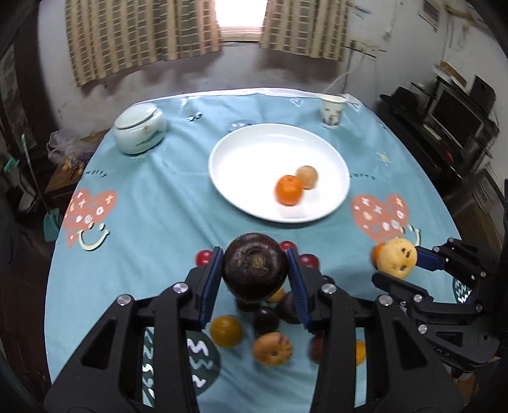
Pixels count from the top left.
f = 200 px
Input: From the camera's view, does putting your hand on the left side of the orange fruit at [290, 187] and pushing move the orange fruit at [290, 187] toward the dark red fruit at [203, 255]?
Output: no
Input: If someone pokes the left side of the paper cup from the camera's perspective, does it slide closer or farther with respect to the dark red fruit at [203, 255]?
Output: farther
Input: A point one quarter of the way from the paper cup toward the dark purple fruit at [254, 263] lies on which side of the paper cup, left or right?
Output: left
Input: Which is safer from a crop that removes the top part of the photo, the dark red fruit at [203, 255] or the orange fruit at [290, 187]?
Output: the dark red fruit
